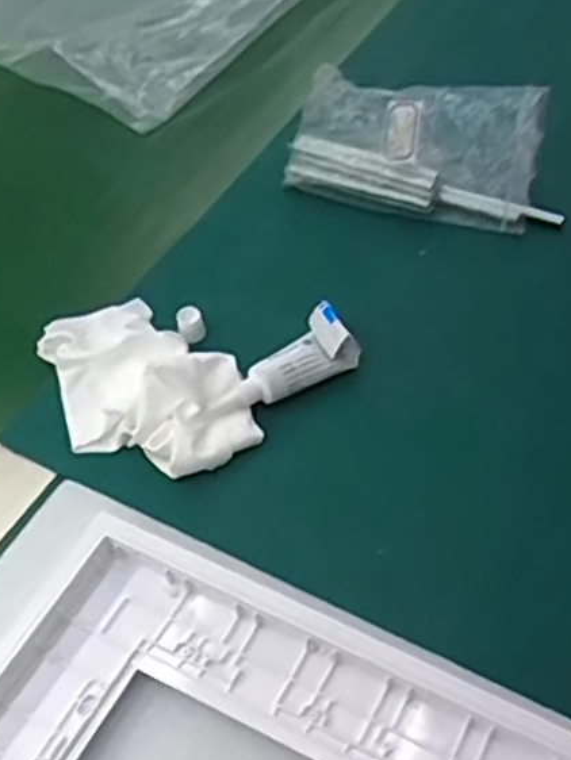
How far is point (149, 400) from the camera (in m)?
0.496
